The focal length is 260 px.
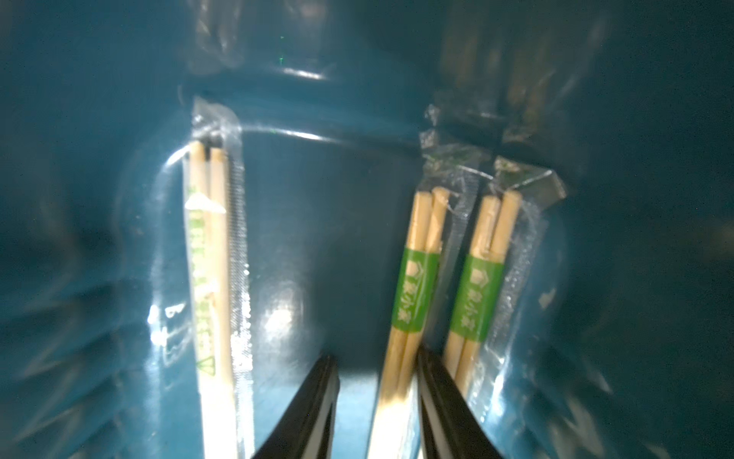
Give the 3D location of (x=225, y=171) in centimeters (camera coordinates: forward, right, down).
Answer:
(7.7, -4.4, -1.5)

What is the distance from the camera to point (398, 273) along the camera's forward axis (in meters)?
0.092

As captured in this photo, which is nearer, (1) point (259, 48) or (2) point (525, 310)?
(1) point (259, 48)

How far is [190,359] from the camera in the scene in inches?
3.55

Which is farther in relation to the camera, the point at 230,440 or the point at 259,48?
the point at 230,440

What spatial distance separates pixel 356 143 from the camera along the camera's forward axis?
0.079 meters

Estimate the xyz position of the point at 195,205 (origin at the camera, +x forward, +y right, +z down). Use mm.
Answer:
(78, -54, -6)

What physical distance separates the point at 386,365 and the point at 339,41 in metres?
0.098

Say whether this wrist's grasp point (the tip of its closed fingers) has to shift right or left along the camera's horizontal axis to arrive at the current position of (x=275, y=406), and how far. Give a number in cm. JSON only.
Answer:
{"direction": "left", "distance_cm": 3.7}

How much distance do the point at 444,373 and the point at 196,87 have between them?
0.111 m

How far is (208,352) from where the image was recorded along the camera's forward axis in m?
0.087

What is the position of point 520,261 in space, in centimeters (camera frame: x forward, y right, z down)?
(9.1, 5.2, 1.2)

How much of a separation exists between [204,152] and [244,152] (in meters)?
0.011

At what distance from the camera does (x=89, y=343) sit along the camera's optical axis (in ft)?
0.258

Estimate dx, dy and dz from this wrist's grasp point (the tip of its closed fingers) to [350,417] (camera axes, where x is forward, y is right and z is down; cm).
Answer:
(0.5, -0.9, 1.9)

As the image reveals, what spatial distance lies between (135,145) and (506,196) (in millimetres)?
113

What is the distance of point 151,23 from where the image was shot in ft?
0.209

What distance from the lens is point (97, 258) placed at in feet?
0.240

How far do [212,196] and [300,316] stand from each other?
0.152 feet

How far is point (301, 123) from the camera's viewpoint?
7.7 cm

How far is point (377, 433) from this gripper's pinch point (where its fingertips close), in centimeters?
2.4

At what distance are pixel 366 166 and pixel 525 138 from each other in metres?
0.053

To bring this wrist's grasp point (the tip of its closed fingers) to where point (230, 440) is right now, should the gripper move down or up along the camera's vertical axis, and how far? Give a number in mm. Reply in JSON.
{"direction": "down", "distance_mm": 23}

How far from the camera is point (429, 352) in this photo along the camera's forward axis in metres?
0.093
